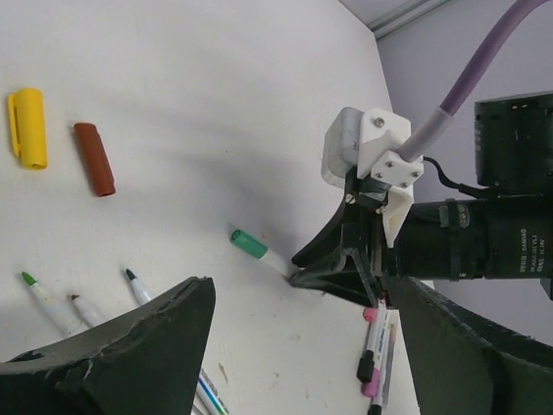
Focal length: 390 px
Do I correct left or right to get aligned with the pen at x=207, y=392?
Left
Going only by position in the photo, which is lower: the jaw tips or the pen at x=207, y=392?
The pen at x=207, y=392
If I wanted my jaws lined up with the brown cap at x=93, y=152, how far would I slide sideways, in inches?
4.8 in left
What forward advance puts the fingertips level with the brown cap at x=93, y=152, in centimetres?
9.4 cm
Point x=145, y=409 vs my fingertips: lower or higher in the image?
Lower
